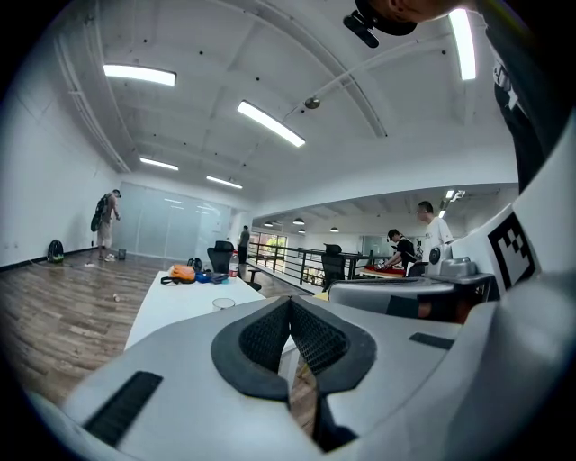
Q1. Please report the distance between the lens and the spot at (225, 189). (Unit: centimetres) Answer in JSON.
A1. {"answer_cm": 533.3}

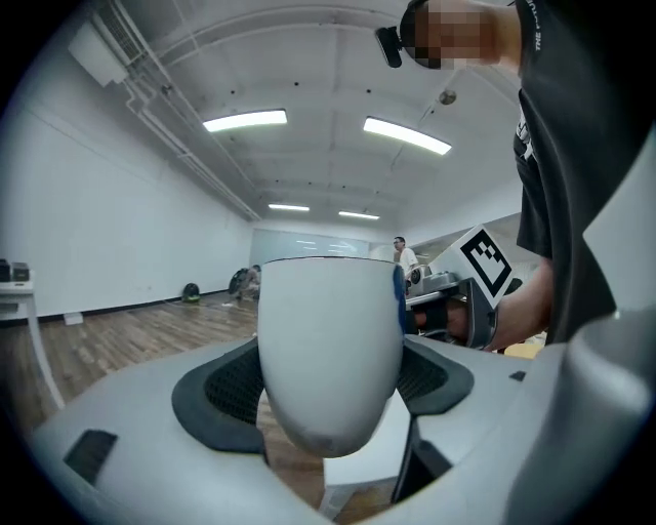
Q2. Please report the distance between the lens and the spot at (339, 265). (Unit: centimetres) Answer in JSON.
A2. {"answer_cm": 5.2}

